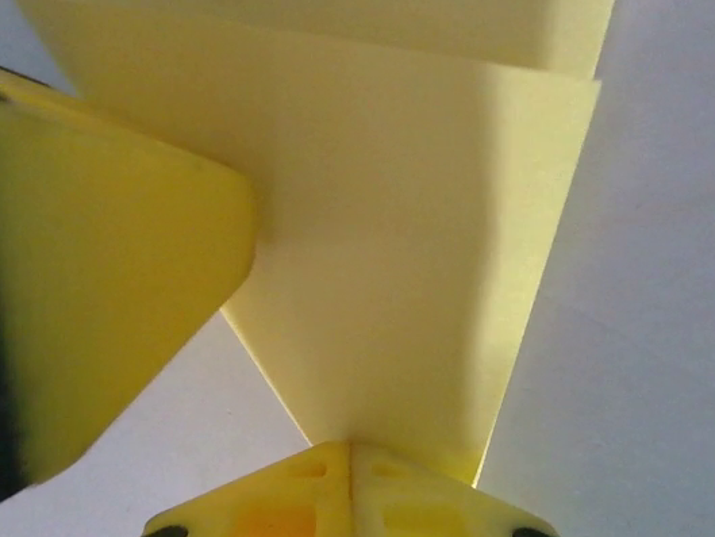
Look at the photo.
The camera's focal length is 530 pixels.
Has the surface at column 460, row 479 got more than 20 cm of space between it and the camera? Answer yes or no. no
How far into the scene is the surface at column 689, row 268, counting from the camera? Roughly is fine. 6 cm
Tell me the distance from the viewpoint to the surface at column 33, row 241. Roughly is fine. 4 cm
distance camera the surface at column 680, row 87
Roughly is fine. 6 cm
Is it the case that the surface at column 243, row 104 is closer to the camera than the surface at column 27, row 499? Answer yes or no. yes
